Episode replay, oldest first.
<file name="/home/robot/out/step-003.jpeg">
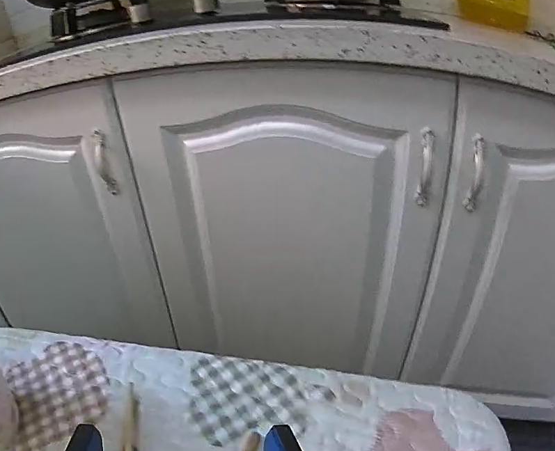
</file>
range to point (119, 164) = 60.3 cm
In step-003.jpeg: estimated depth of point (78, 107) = 55.2 cm
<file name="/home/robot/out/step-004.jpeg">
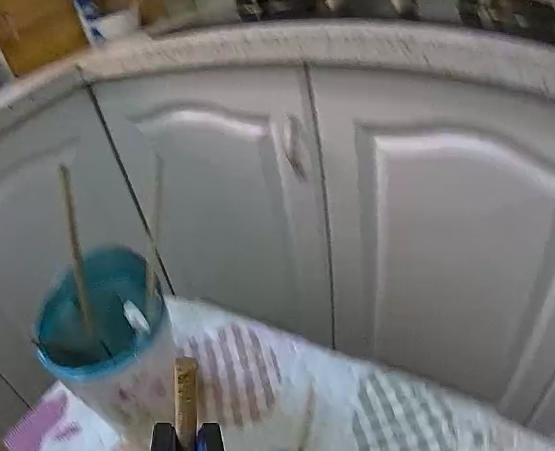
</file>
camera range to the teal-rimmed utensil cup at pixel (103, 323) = 36.0 cm
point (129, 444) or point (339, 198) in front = point (129, 444)
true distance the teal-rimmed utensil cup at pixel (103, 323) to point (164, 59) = 43.9 cm
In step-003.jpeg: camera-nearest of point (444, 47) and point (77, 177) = point (444, 47)
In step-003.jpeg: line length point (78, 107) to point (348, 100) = 36.4 cm
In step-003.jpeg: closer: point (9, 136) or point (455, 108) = point (455, 108)
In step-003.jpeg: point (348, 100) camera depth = 51.3 cm
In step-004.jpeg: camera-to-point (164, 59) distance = 62.1 cm
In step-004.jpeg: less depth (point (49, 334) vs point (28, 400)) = point (49, 334)
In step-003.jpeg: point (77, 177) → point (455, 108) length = 55.4 cm
